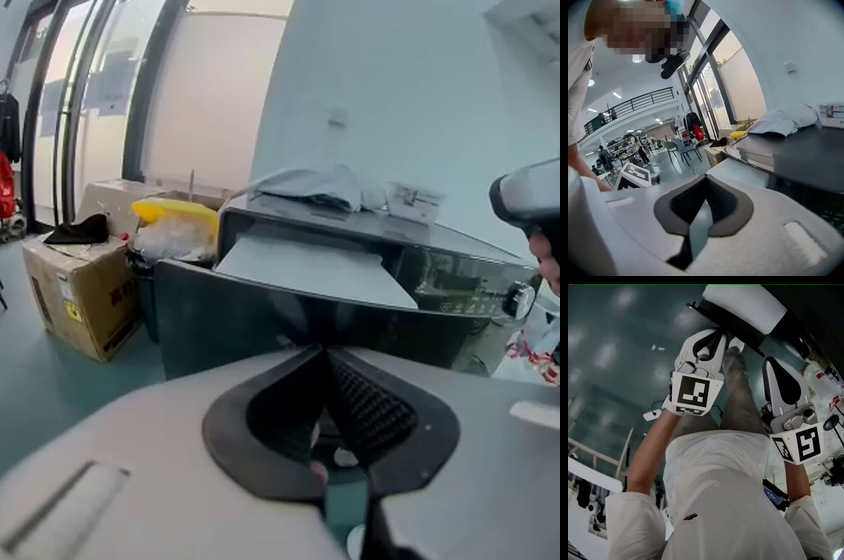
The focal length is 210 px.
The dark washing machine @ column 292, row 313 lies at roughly 12.0 centimeters from the camera.
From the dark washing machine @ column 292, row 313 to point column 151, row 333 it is 112.2 centimeters.
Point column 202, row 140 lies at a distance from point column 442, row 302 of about 149.9 centimeters.
